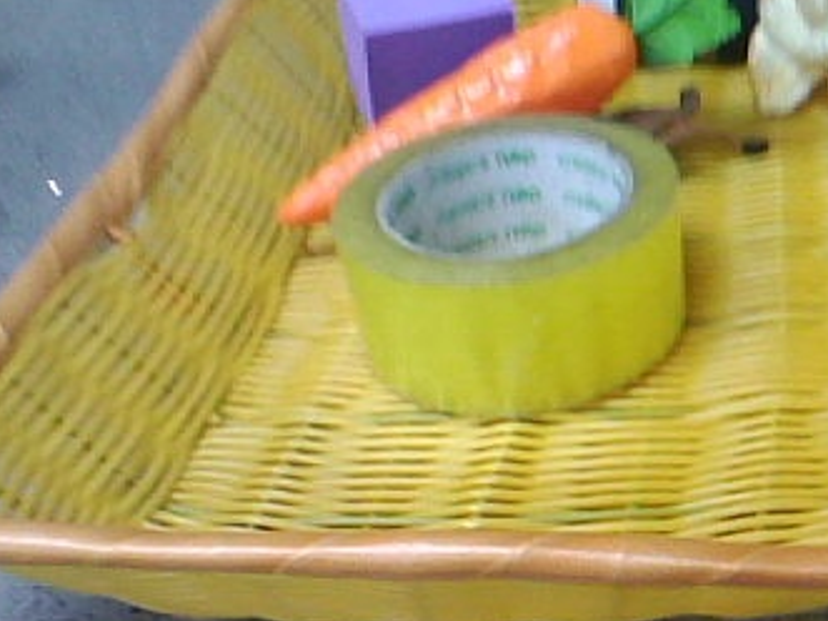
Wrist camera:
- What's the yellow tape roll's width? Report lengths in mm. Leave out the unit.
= 100
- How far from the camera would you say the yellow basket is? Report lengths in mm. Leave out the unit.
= 369
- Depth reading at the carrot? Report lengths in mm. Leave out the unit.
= 439
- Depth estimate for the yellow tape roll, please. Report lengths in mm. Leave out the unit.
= 355
